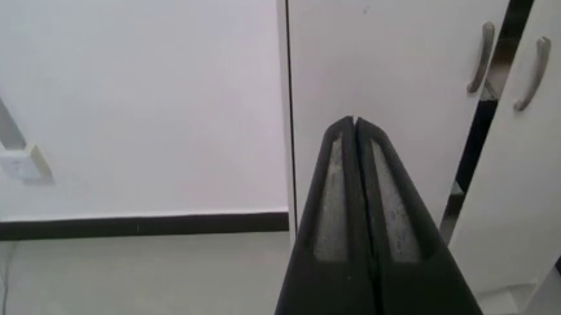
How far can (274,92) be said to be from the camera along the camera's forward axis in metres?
0.71

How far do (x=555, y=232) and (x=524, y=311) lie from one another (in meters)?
0.27

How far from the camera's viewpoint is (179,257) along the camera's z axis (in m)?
0.93

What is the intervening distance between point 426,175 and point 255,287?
19.00 inches

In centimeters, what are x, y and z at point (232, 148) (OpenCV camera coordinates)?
(-8.7, -1.7, 80.3)

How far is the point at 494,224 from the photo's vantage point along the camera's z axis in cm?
59.1

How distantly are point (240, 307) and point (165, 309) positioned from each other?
5.72 inches

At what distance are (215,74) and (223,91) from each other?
3.3 centimetres

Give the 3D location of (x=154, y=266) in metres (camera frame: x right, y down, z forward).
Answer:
(-0.259, 0.226, 0.915)

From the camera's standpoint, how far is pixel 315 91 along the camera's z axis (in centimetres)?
42.6

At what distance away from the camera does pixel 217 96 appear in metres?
0.72

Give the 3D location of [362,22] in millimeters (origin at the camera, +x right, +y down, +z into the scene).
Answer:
(74, -122, 377)

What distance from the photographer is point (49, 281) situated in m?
0.91

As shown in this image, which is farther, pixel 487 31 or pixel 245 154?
pixel 245 154

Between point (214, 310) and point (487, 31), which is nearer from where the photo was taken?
point (487, 31)

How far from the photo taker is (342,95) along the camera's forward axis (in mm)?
432

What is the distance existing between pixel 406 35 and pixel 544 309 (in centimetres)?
71.7

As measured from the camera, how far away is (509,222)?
58.6 centimetres

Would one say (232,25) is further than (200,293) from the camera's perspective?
No

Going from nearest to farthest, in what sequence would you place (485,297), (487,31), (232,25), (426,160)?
(487,31) → (426,160) → (232,25) → (485,297)

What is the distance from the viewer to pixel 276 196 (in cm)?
89.2

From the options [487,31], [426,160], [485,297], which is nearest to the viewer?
[487,31]

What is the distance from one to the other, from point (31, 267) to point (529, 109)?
0.97m
